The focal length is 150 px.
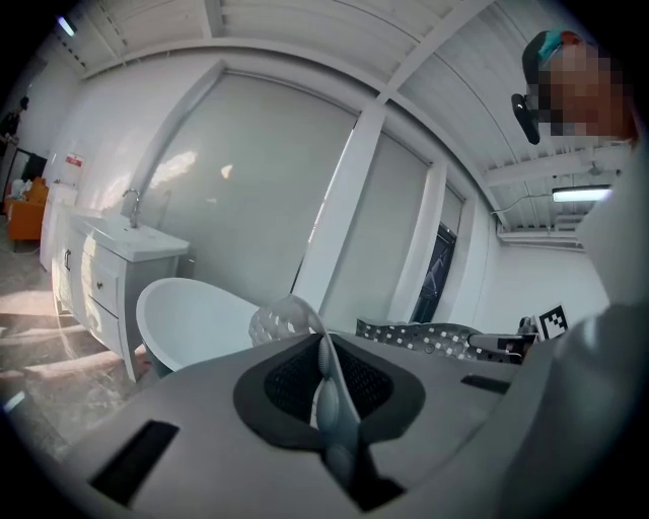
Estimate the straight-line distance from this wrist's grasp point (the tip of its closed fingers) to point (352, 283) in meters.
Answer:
1.256

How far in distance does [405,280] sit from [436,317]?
0.879 metres

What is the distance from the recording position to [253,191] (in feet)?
3.405

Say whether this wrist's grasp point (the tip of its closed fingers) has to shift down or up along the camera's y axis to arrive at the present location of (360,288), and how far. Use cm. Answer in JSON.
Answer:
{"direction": "down", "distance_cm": 21.7}

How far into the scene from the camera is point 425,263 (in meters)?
1.306

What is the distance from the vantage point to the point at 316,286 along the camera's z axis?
3.623ft

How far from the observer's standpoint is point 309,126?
1089mm

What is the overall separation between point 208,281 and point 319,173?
1218mm

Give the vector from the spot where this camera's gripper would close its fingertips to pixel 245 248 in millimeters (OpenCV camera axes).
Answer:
(-582, -126, 955)

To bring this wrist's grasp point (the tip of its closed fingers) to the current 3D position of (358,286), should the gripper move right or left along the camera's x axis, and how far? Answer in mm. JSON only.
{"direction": "right", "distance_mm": 306}

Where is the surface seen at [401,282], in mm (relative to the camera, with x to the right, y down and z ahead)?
(785, 240, 1451)

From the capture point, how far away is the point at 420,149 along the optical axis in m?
1.331

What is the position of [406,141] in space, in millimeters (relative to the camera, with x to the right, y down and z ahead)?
(899, -1280, 1313)

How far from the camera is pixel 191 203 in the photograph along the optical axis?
91.2 centimetres

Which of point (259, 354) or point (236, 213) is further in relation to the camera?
point (236, 213)

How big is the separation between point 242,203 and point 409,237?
1.558 meters

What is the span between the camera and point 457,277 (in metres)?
1.565

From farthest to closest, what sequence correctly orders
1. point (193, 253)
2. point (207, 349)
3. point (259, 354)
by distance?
point (193, 253), point (207, 349), point (259, 354)

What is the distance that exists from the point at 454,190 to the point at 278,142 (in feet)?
7.202

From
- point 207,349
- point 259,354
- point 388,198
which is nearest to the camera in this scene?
point 259,354

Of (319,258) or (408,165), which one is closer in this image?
(319,258)

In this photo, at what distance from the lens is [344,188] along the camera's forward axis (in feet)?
3.686

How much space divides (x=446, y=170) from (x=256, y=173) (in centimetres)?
198.1

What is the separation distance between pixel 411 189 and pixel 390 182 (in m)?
0.280

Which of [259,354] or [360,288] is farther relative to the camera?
[360,288]

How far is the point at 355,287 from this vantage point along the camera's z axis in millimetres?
1343

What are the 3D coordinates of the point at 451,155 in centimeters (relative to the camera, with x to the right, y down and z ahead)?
(151.4, -122.1, 129.3)
